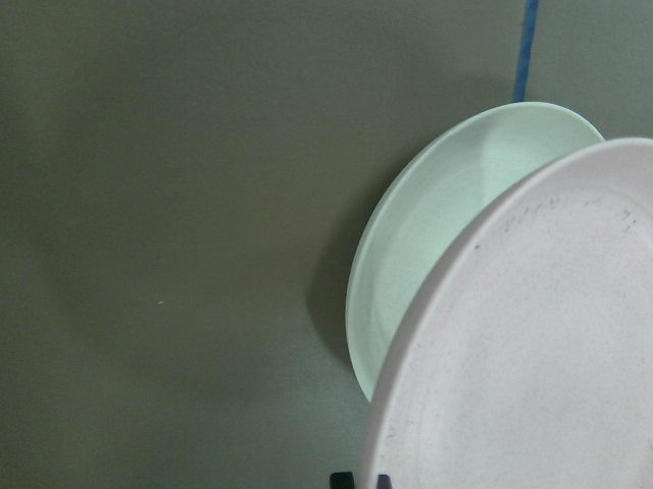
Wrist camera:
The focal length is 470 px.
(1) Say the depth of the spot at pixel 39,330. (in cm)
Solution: 22.2 cm.
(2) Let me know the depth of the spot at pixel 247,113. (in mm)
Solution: 234 mm.
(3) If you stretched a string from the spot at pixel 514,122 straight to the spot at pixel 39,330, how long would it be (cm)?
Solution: 26.5 cm.
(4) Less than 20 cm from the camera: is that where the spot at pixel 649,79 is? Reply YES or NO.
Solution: NO.
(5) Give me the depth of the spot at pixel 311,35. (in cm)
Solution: 23.6 cm.
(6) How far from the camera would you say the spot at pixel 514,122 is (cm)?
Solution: 26.3 cm.
